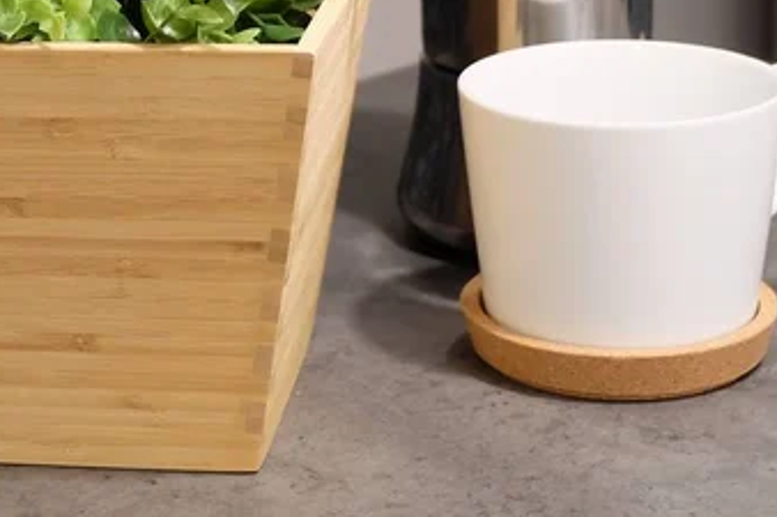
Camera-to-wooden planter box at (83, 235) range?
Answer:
819 mm.
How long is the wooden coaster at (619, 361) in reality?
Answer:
83 mm.
